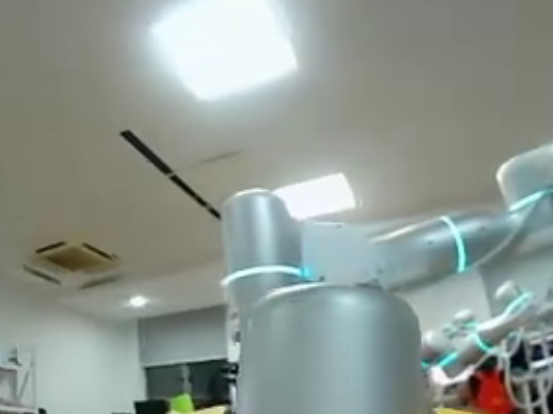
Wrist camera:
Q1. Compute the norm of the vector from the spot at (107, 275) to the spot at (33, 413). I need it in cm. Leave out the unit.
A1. 194.8

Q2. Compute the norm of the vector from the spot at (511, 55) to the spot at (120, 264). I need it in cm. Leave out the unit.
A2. 409.5

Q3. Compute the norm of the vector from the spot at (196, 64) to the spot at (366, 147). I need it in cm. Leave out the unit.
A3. 141.8

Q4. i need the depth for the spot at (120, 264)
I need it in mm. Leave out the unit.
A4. 4240

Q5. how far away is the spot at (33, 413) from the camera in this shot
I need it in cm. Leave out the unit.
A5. 376.1

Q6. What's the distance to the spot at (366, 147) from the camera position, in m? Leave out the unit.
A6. 2.896

